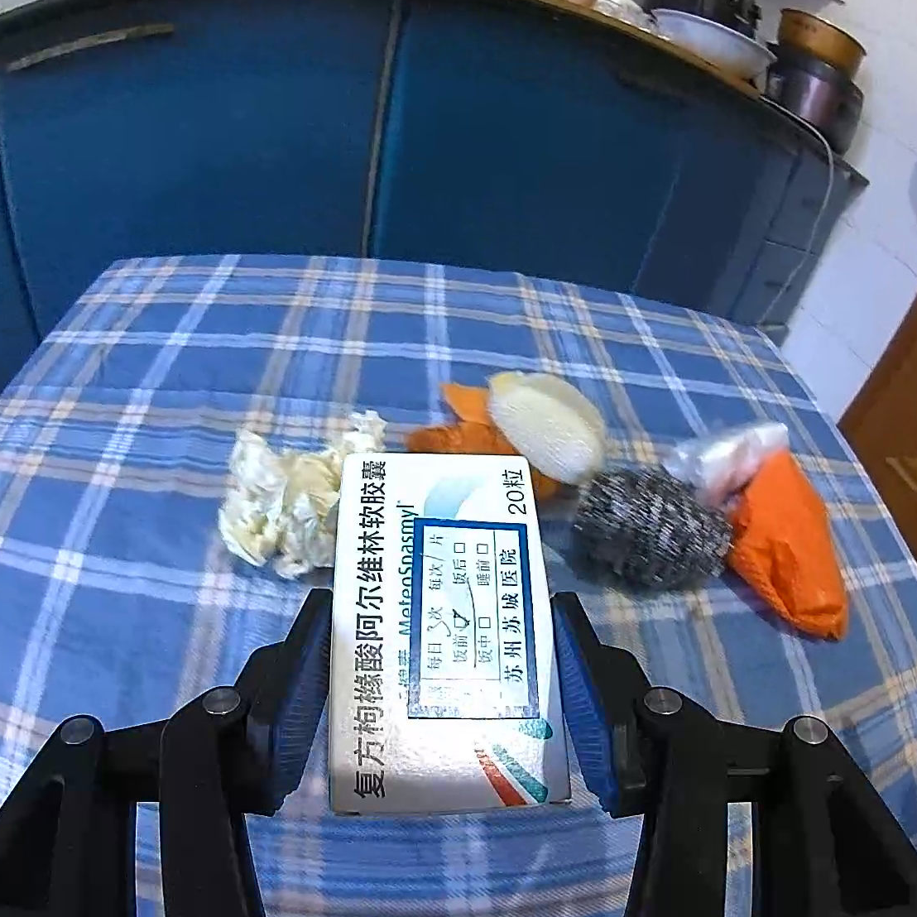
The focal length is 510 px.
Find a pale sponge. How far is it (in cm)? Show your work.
Position in the image: (546, 424)
Opposite edges: (503, 374), (597, 471)
Size in pixels = √((597 - 503)² + (471 - 374)²) = 135 px
Real size ≈ 4.7 cm
Depth = focal length · real size / size in pixels = 510 · 4.7 / 135 = 17.8 cm
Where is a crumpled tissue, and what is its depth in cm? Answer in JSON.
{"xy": [286, 501], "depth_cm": 15.4}
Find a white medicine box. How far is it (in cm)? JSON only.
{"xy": [444, 633], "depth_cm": 10.6}
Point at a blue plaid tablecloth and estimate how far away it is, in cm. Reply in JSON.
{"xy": [127, 418], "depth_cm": 21.3}
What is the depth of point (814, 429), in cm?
30.3
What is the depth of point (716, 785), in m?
0.05
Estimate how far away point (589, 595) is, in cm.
18.8
